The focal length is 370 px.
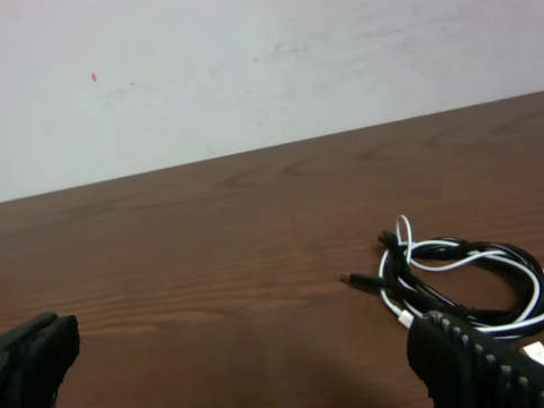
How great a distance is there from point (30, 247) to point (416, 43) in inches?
24.22

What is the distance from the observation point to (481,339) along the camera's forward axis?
80 mm

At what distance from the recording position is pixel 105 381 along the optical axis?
27.8 cm

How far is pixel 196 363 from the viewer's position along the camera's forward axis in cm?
28.1

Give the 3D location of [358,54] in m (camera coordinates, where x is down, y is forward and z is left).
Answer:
(-0.220, 0.554, -0.127)

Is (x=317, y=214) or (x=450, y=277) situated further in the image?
(x=317, y=214)

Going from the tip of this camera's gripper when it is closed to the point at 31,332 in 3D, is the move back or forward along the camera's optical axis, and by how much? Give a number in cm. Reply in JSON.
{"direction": "back", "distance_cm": 1.7}

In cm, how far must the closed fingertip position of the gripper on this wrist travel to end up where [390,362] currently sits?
20.4

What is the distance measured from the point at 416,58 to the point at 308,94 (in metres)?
0.168

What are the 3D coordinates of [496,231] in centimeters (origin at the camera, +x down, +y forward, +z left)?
(2.6, 35.9, -21.0)

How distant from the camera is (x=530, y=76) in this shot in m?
0.611

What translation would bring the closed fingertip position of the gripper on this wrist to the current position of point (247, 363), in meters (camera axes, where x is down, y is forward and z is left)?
(0.086, 0.181, 0.011)

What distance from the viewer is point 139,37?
0.503 m

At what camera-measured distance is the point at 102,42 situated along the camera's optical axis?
0.499 metres

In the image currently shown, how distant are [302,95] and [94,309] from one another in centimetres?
41.7

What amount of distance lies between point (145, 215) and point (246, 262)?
0.616ft

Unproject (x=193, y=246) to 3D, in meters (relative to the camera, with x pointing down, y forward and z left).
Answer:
(0.048, 0.412, 0.090)

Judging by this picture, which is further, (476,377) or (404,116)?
(404,116)

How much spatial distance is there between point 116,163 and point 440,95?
539 millimetres

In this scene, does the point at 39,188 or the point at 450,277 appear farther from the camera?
the point at 39,188

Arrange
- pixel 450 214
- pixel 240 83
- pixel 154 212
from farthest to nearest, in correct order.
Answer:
1. pixel 240 83
2. pixel 154 212
3. pixel 450 214

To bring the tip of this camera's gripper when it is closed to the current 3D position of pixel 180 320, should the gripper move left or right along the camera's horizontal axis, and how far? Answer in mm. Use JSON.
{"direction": "left", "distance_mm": 73}

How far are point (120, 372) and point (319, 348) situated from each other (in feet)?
0.517

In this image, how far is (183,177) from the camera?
569 millimetres

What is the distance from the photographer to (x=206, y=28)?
0.508m

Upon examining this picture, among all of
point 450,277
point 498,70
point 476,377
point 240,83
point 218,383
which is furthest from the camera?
point 498,70

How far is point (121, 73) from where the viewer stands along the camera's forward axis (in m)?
0.524
